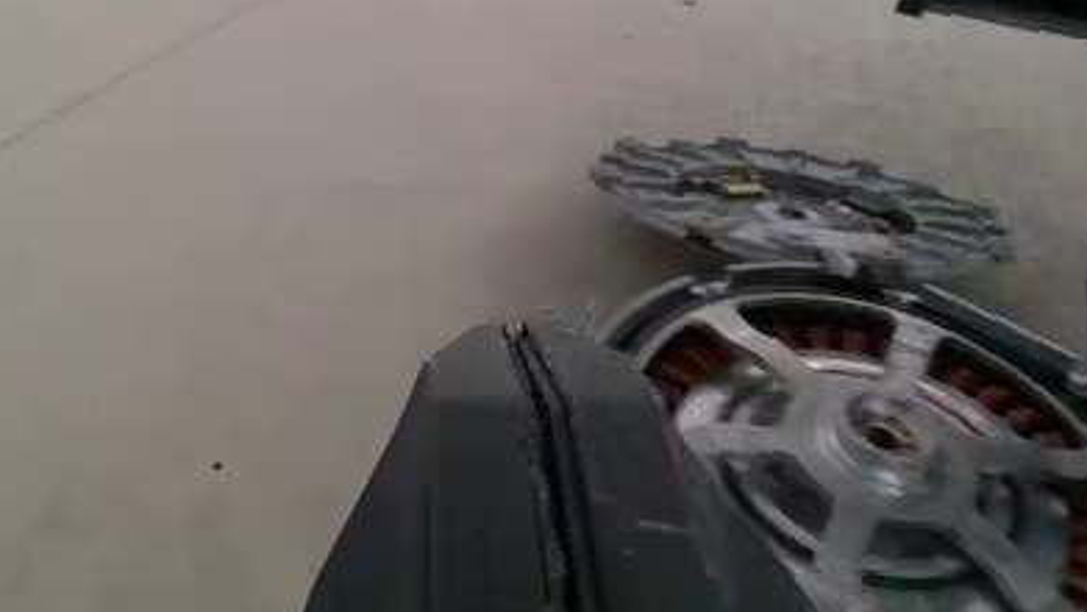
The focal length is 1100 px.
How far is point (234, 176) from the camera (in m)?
0.28
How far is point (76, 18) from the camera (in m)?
0.36
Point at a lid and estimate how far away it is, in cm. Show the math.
Position in the image: (802, 196)
Edge pixels: (593, 176), (1012, 246)
Size in the image = √((1012 - 593)² + (246 - 176)²) = 425 px
True size ≈ 9.3 cm
Distance = focal length · true size / size in the image = 1100 · 9.3 / 425 = 24.1 cm
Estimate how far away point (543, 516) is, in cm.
6.8
